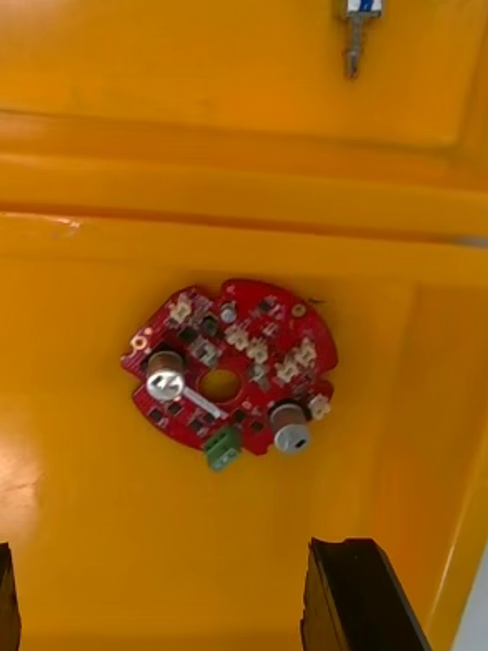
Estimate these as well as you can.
<question>What is the depth value of the spot at pixel (130,172), in mm? Digits only.</question>
<answer>197</answer>
<question>Is the spot at pixel (82,403) more in the foreground than the spot at pixel (390,9)?</question>
<answer>no</answer>
<question>how far apart the spot at pixel (130,172) and the spot at pixel (25,17)
(in mm) Digits only.</question>
<answer>86</answer>
<question>The spot at pixel (25,17) is how far from the camera, in mm? Digits only.</question>
<answer>226</answer>
<question>What is the depth value of the spot at pixel (352,495), in mm? Digits only.</question>
<answer>349</answer>
